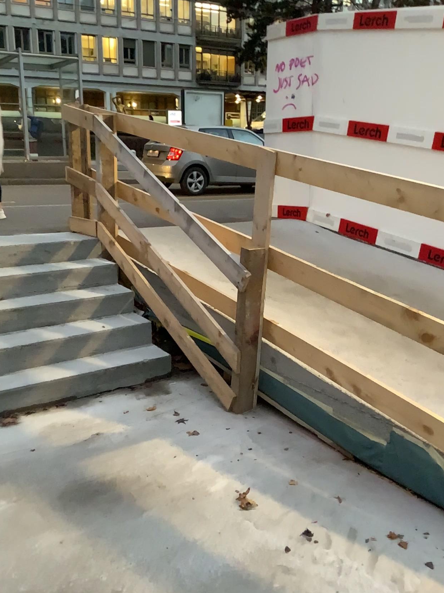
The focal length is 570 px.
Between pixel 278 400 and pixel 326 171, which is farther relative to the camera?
pixel 278 400

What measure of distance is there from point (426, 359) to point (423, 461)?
820 millimetres

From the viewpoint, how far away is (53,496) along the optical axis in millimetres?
2563

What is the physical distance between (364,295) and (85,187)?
110 inches

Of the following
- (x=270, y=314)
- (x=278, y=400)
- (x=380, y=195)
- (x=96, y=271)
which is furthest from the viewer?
(x=96, y=271)

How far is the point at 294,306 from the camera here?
156 inches

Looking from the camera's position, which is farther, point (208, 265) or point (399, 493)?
point (208, 265)

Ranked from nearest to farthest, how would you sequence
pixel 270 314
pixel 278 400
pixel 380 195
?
pixel 380 195
pixel 278 400
pixel 270 314

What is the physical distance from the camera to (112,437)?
10.2ft

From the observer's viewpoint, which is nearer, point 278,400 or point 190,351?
point 278,400

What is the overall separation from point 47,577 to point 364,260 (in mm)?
3753

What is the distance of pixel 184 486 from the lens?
8.71ft

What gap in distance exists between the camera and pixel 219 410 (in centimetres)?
342

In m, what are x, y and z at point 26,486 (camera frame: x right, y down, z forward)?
(-0.91, 0.88, 2.64)

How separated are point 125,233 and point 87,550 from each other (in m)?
2.52

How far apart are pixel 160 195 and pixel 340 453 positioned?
75.4 inches

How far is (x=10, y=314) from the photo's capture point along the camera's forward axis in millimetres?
3820

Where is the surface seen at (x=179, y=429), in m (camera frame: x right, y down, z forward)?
(-0.24, 0.75, 3.20)

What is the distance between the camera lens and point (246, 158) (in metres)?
3.17

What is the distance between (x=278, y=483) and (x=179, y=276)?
1618mm

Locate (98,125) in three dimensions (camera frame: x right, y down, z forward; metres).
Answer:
(-0.92, -1.28, 4.25)

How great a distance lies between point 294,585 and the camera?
205cm

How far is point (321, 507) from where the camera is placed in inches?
98.0
